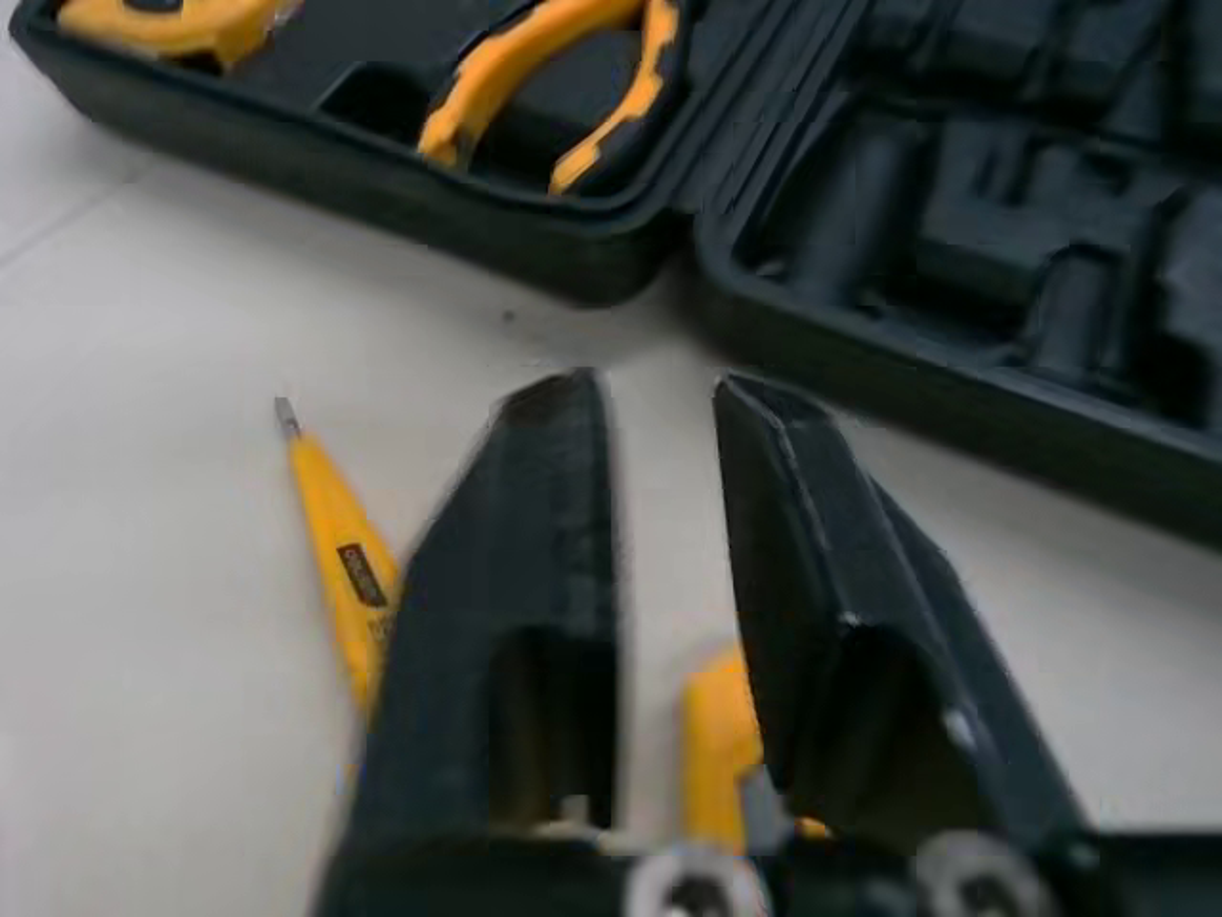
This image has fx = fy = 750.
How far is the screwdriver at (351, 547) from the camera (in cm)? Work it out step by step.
Actual span ≈ 1.4 cm
Opposite edges: (316, 557), (382, 539)
Span in the image = √((382 − 316)² + (557 − 539)²) = 68 px
Depth = focal length × actual span / span in the image = 750 × 1.4 / 68 = 15.4 cm
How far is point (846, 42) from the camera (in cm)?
20.7
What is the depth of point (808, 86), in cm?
19.7
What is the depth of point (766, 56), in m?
0.204
